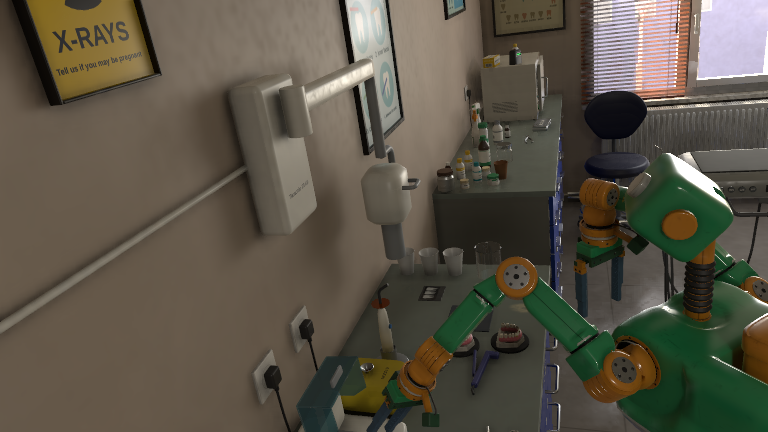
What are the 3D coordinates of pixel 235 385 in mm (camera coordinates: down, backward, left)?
(338, -1133, 296)

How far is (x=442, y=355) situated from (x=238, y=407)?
0.44 m

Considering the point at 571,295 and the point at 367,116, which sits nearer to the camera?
the point at 367,116

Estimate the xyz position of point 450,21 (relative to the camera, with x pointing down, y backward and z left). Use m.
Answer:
(-1.088, -3.178, -0.372)

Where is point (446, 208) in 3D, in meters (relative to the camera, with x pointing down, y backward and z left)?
(-0.036, -2.701, -0.297)

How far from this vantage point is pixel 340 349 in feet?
5.37

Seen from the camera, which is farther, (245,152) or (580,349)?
(245,152)

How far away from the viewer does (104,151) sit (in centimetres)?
82.6

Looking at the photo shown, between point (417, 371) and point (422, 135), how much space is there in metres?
1.66

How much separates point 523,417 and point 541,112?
113.64 inches

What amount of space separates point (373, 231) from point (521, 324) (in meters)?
0.58

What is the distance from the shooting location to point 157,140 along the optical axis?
93.1 centimetres

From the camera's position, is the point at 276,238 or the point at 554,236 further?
the point at 554,236

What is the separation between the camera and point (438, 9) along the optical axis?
289.8 cm

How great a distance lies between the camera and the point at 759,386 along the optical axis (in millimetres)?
801

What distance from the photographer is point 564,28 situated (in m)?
4.07

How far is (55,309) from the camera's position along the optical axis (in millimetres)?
744

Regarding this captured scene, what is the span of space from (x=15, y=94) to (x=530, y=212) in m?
2.20

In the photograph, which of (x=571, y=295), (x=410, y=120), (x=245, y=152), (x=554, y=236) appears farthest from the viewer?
(x=571, y=295)

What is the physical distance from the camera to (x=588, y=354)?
3.015 ft

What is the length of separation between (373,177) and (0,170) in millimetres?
1006

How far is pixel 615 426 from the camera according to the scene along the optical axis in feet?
7.76

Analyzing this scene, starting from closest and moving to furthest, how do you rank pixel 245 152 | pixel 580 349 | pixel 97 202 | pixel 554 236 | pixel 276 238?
1. pixel 97 202
2. pixel 580 349
3. pixel 245 152
4. pixel 276 238
5. pixel 554 236
